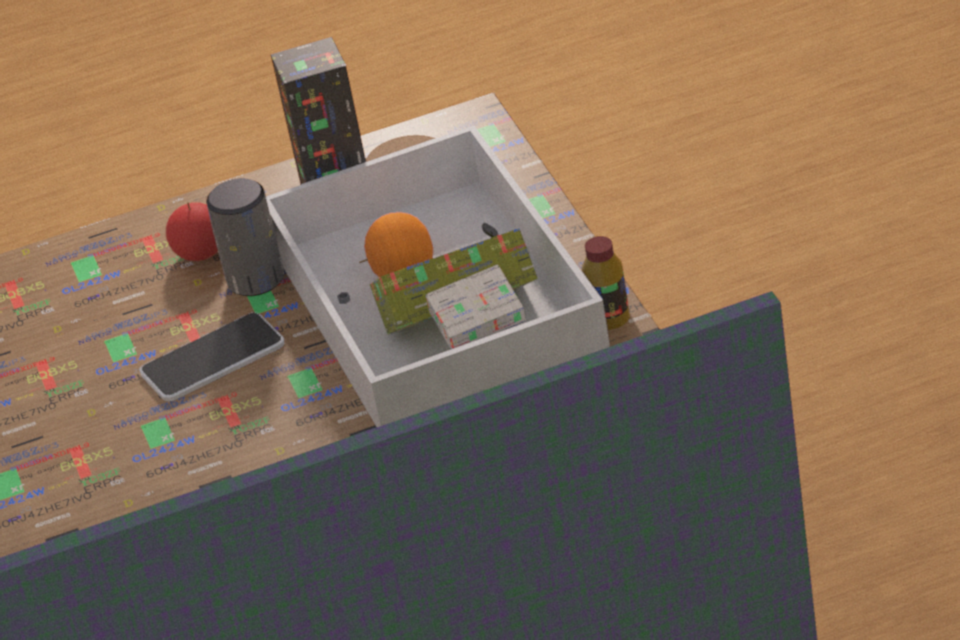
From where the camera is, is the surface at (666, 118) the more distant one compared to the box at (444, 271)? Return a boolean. true
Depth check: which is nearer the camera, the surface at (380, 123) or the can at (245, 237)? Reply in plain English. From the camera's viewpoint, the closer of the surface at (380, 123) and the can at (245, 237) is the can at (245, 237).
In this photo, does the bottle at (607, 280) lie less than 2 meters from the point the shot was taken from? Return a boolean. false
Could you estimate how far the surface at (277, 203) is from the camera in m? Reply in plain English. The camera's distance to the surface at (277, 203) comes out to 3.29 meters.
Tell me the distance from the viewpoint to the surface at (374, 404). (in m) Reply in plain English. The z-distance from the camera to the surface at (374, 404) is 3.02 meters.
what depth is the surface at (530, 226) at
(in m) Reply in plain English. The z-distance from the camera to the surface at (530, 226) is 3.21 meters.
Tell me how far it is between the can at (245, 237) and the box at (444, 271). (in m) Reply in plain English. The straight-line distance between the can at (245, 237) and the box at (444, 271) is 0.25 meters.
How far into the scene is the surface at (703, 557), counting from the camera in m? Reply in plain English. The camera depth at the surface at (703, 557) is 2.84 meters.
